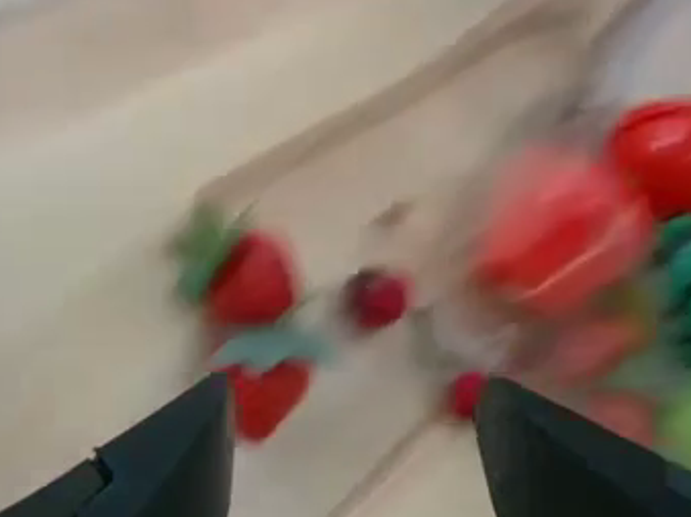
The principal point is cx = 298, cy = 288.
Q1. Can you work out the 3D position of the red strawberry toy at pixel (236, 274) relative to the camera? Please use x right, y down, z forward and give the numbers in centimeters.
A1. [-2.0, -0.4, 21.0]

